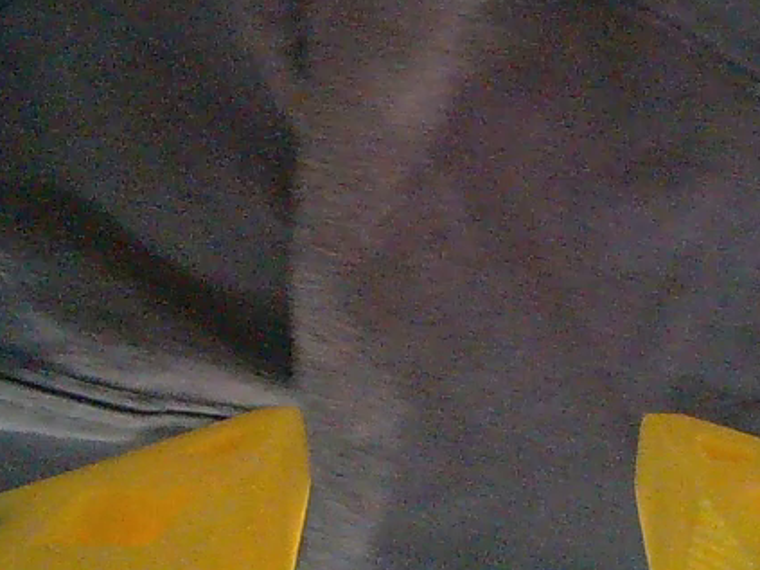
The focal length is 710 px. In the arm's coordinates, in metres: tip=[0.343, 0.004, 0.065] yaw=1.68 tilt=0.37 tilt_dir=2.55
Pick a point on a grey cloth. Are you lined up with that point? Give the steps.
Grey cloth: at (494, 106)
Going straight down, the gripper lands at: (411, 320)
Gap right in the image ≈ 0.016 m
Gap up in the image ≈ 0.042 m
Image right, in the arm's axes = (cos(yaw), sin(yaw)) = (cos(1.68), sin(1.68)) = (-0.109, 0.994)
Image up, in the arm's axes = (-sin(yaw), cos(yaw)) = (-0.994, -0.109)
Move = gap right × image right + gap up × image up = 0.016 × (-0.109, 0.994) + 0.042 × (-0.994, -0.109) = (-0.043, 0.011) m
Goal = tip + move = (0.343, 0.004) + (-0.043, 0.011) = (0.300, 0.015) m
Distance to move = √((-0.043)² + 0.011²) = 0.044 m
Lined up (within 0.02 m)? 0.044 ≥ 0.02, so no
